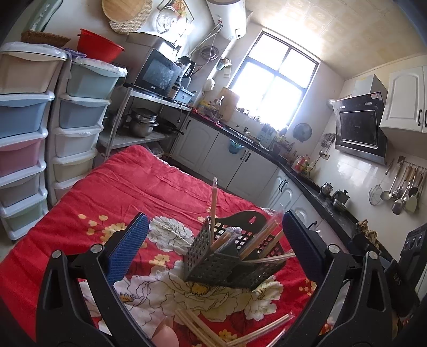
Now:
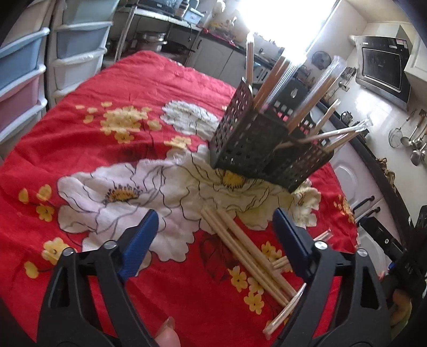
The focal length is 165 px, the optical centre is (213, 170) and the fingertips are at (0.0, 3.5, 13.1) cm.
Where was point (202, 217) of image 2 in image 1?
[175, 314]
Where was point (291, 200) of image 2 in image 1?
[249, 298]
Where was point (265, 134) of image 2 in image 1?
[222, 263]
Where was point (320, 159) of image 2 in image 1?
[274, 267]
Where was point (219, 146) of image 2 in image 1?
[189, 266]
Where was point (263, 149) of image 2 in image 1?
[222, 270]
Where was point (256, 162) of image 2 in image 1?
[218, 276]
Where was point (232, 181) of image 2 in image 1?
[199, 290]
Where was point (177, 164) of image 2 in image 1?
[159, 280]
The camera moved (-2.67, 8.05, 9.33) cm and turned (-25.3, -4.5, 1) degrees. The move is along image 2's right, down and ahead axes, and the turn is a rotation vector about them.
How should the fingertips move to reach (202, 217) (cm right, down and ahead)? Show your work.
Same point in image 1: (175, 314)
Lens distortion: too large to triangulate
Depth ≈ 17.8 cm
Right of the camera = (x - centre x) · depth / focal length = (202 - 213) · 17.8 / 165 = -1.2 cm
Down from the camera = (y - centre y) · depth / focal length = (217 - 170) · 17.8 / 165 = 5.1 cm
From the fingertips = (right, down, depth) - fingertips = (-1.2, 5.1, 17.8) - (0.0, 3.5, 13.1) = (-1.2, 1.6, 4.7) cm
Would the fingertips close on that exact spot? no
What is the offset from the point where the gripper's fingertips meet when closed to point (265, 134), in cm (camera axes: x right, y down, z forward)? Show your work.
Same point in image 1: (222, 263)
Lens distortion: too large to triangulate
Depth ≈ 19.4 cm
Right of the camera ≈ 6.5 cm
Down from the camera ≈ -4.4 cm
From the fingertips = (right, down, depth) - fingertips = (6.5, -4.4, 19.4) - (0.0, 3.5, 13.1) = (6.5, -7.9, 6.3) cm
Would the fingertips close on that exact spot? no
